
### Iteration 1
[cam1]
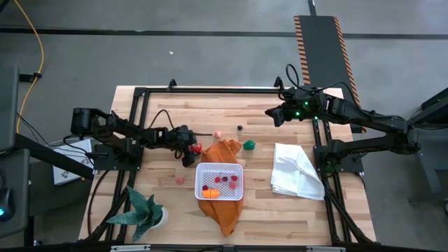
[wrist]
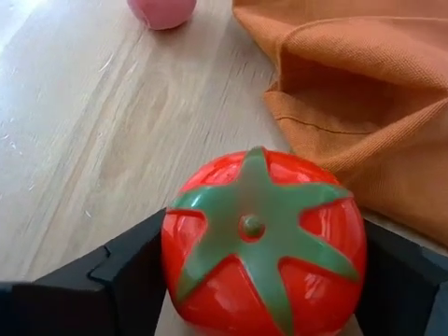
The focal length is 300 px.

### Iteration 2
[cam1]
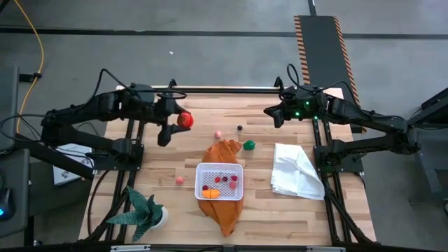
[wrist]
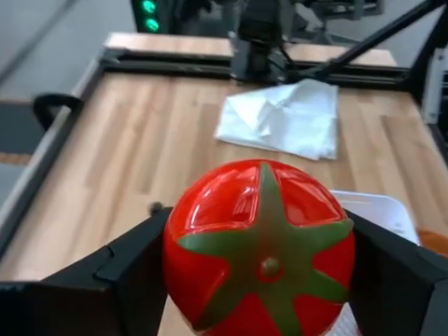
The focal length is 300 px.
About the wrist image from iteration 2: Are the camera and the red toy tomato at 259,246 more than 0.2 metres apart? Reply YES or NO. NO
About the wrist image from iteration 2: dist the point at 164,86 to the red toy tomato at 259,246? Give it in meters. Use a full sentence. The direct distance between the point at 164,86 and the red toy tomato at 259,246 works out to 0.673 metres.
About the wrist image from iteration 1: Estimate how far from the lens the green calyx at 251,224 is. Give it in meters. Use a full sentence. Seen from the camera, the green calyx at 251,224 lies at a depth of 0.071 metres.
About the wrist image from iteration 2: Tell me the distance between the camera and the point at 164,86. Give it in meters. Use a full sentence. The range from the camera to the point at 164,86 is 0.696 metres.
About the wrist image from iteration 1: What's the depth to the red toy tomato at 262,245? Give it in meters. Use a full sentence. Seen from the camera, the red toy tomato at 262,245 lies at a depth of 0.070 metres.
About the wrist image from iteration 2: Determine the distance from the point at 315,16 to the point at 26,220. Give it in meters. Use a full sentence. Going straight from the point at 315,16 to the point at 26,220 covers 0.643 metres.
